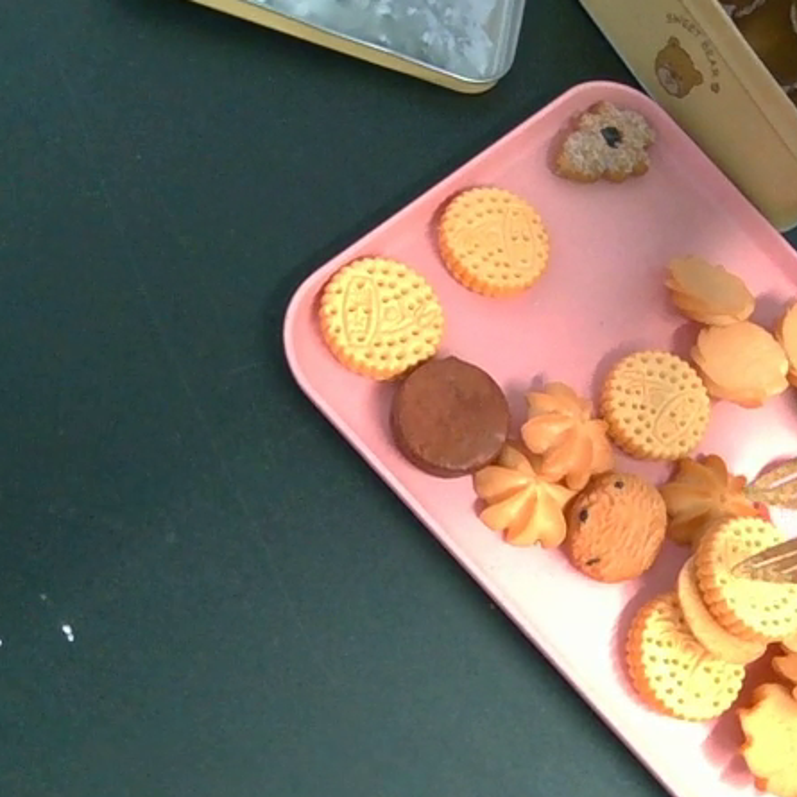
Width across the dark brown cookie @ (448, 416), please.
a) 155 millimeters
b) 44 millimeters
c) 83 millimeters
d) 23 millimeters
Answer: b)
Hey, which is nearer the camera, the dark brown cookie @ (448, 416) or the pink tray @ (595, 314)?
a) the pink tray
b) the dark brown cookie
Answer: b)
